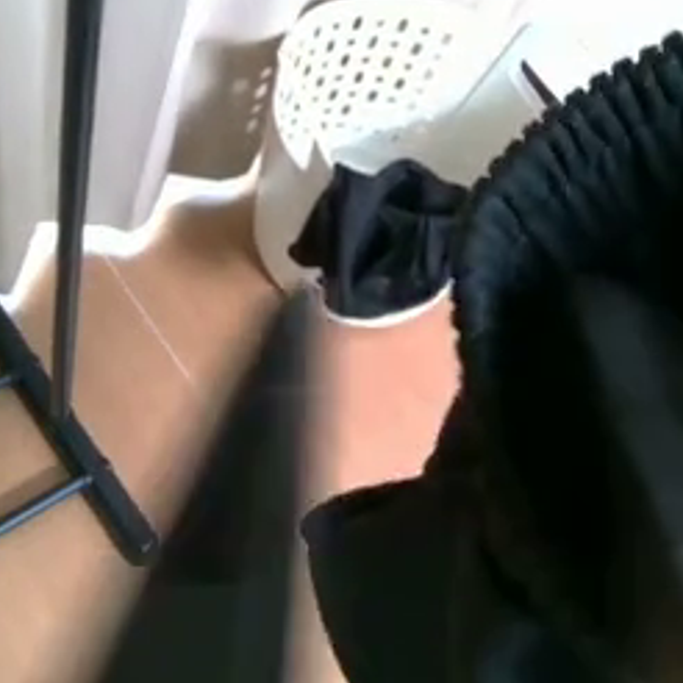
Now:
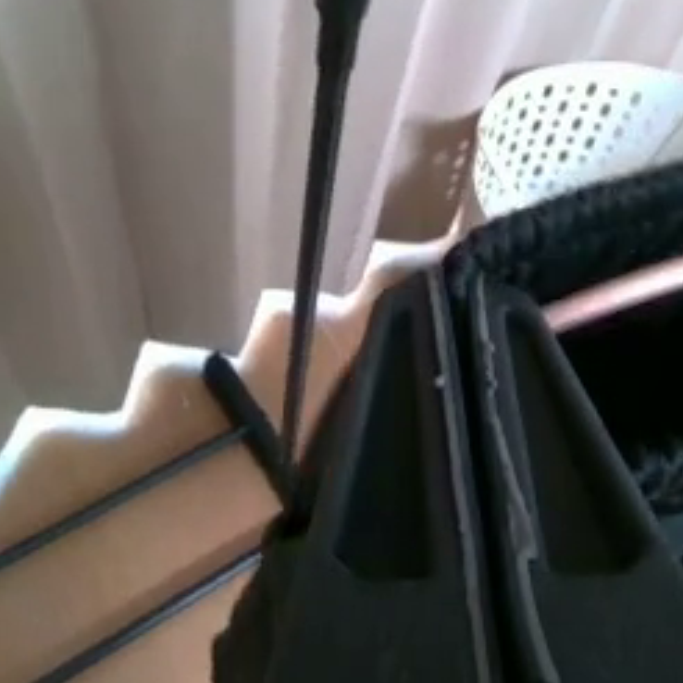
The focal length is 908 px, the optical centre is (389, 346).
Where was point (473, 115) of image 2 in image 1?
[274, 40]
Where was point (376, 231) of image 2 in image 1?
[168, 164]
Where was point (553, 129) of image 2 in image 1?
[363, 65]
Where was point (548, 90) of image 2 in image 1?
[358, 22]
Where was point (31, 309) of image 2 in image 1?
out of view
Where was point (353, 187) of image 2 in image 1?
[138, 112]
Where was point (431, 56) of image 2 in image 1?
out of view
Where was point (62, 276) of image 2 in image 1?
out of view
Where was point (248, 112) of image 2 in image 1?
[10, 7]
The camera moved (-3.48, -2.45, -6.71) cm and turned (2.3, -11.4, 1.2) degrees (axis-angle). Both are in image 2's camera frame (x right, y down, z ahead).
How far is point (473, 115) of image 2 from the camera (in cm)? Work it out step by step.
Same point in image 1: (274, 40)
Lens distortion: small
Corrected for the turn = (274, 40) rotated by (-2.3, 11.4, -1.2) degrees = (450, 82)
Disparity in y = 82 − 115 = -33 px
Pixels from centre = 82 − 346 = -264 px
Depth = (focal length × move down − pixels from centre × move ahead) ÷ disparity = (908 × (-2.45) − (-264) × (-6.71)) ÷ (-33) = (-2224.6 − 1771.44) ÷ (-33) = -3996.04 ÷ (-33) = 121.1 cm
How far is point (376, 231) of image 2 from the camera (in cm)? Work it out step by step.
Same point in image 1: (168, 164)
Lens distortion: small
Corrected for the turn = (168, 164) rotated by (-2.3, 11.4, -1.2) degrees = (351, 209)
Disparity in x = 351 − 376 = -25 px
Pixels from centre = 351 − 389 = -38 px
Depth = (focal length × move right − pixels from centre × move ahead) ÷ disparity = (908 × (-3.48) − (-38) × (-6.71)) ÷ (-25) = (-3159.84 − 254.98) ÷ (-25) = -3414.82 ÷ (-25) = 136.6 cm
